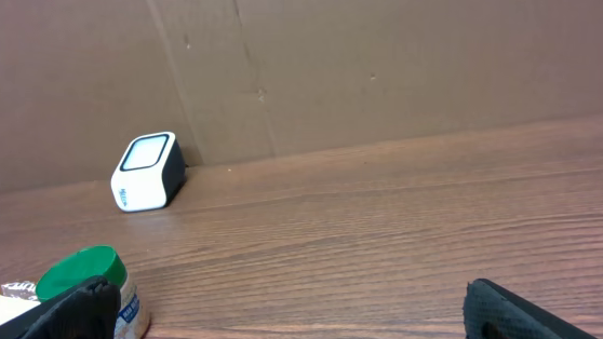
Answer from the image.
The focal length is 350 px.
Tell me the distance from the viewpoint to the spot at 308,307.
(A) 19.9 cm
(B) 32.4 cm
B
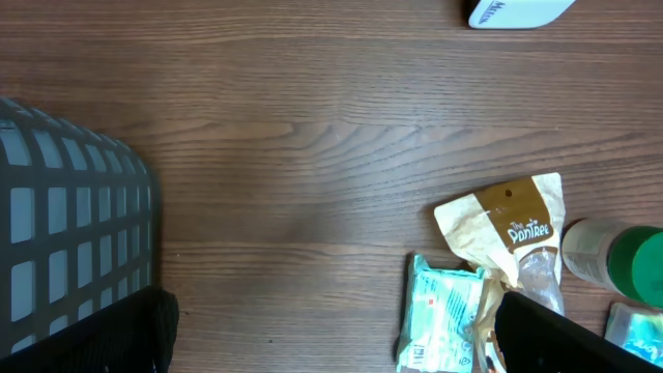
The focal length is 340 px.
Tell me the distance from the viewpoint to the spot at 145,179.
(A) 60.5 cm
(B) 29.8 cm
B
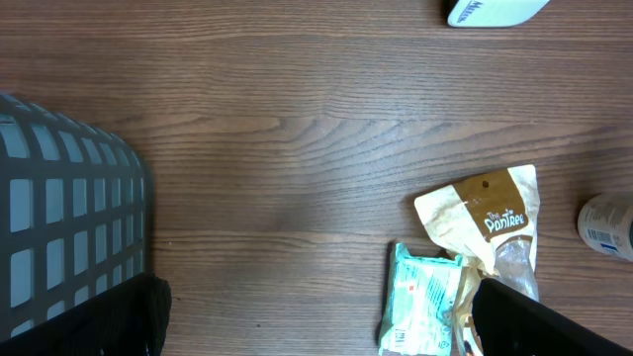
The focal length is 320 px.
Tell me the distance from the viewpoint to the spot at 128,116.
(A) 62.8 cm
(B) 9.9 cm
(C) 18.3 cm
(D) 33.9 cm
D
